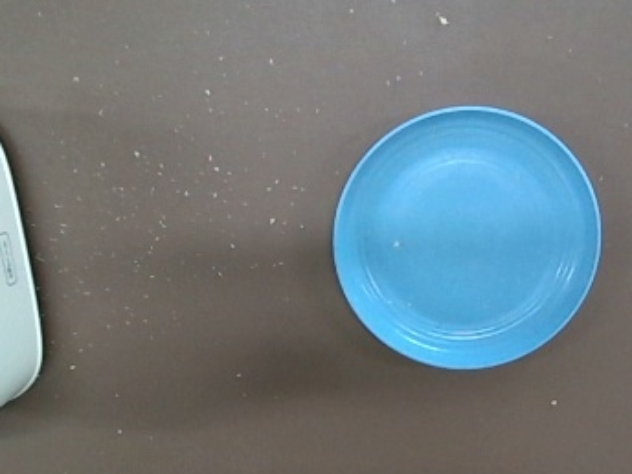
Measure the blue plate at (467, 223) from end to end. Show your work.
Physical size ≈ 19.8 cm
Opposite edges: (333, 237), (599, 237)
Size in the image = 599 - 333 = 266 px
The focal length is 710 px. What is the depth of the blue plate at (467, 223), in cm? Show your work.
Depth = focal length · physical size / size in the image = 710 · 19.8 / 266 = 52.8 cm
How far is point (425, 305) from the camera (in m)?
0.553
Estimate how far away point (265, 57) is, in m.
0.515
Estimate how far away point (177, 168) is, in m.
0.530
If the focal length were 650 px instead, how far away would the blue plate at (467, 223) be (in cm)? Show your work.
Depth = focal length · physical size / size in the image = 650 · 19.8 / 266 = 48.4 cm
